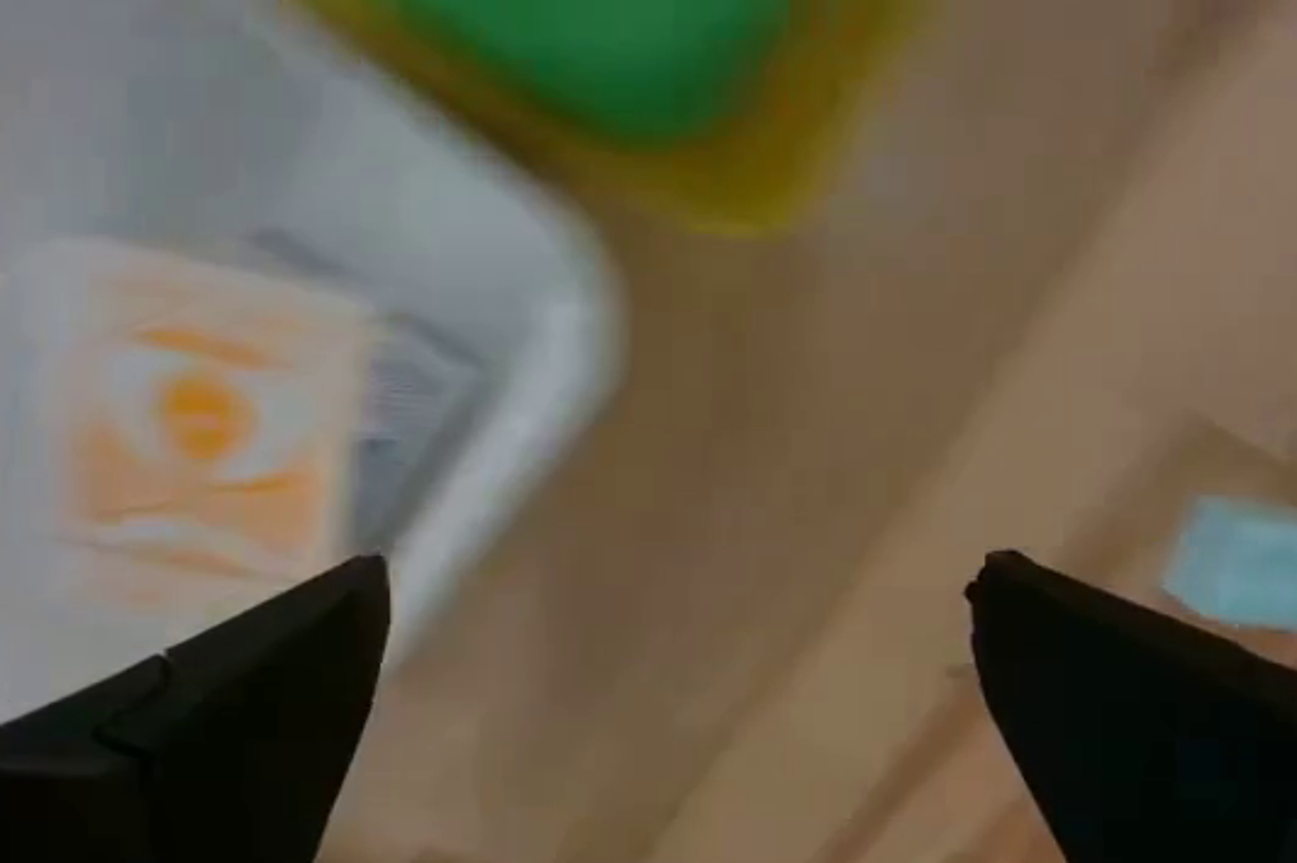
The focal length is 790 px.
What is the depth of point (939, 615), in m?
0.243
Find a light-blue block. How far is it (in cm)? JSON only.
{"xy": [1264, 561], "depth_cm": 21.6}
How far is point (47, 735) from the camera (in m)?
0.061
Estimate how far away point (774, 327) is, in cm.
20.9
